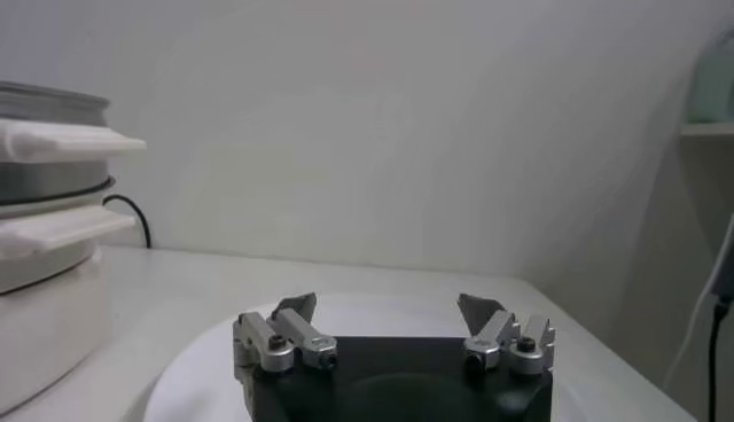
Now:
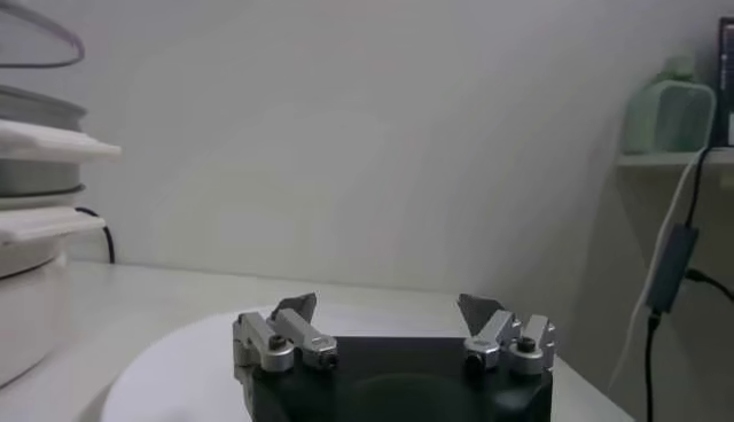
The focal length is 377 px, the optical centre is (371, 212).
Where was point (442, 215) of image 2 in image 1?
[481, 194]
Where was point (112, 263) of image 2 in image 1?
[149, 247]
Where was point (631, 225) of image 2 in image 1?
[692, 201]
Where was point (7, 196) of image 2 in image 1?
[35, 200]
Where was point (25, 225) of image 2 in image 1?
[54, 231]
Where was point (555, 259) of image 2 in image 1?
[604, 239]
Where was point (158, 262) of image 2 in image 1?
[193, 246]
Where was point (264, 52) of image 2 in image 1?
[289, 24]
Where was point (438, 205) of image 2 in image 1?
[477, 184]
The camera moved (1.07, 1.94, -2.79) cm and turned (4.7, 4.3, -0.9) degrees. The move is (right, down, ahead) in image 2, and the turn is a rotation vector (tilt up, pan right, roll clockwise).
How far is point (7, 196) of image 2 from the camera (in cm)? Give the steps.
Same point in image 1: (35, 200)
Lens distortion: small
With the camera's turn undone = (35, 200) rotated by (-4.7, -4.3, 0.9) degrees = (-20, 225)
Disparity in y = 225 - 196 = 29 px
Pixels from centre = 225 - 212 = 13 px
Depth = (focal length · move down - pixels from centre · move ahead) / disparity = (377 · 1.94 - 13 · (-2.79)) / 29 = (731.38 - (-36.27)) / 29 = 767.65 / 29 = 26.5 cm
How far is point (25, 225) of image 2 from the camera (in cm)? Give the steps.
Same point in image 1: (54, 231)
Lens distortion: small
With the camera's turn undone = (54, 231) rotated by (-4.7, -4.3, 0.9) degrees = (-1, 259)
Disparity in y = 259 - 225 = 34 px
Pixels from centre = 259 - 212 = 47 px
Depth = (focal length · move down - pixels from centre · move ahead) / disparity = (377 · 1.94 - 47 · (-2.79)) / 34 = (731.38 - (-131.13)) / 34 = 862.51 / 34 = 25.4 cm
